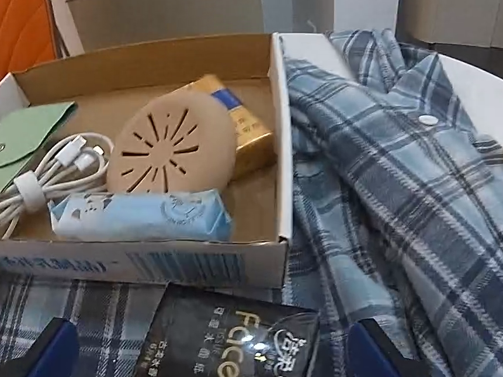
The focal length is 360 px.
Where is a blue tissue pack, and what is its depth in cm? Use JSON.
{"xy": [82, 215], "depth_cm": 14.3}
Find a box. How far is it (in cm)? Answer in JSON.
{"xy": [108, 84], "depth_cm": 28.0}
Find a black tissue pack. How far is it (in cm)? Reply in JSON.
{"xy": [228, 358], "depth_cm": 12.2}
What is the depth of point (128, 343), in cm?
15.4
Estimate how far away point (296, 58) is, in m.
0.305
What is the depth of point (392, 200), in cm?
14.9
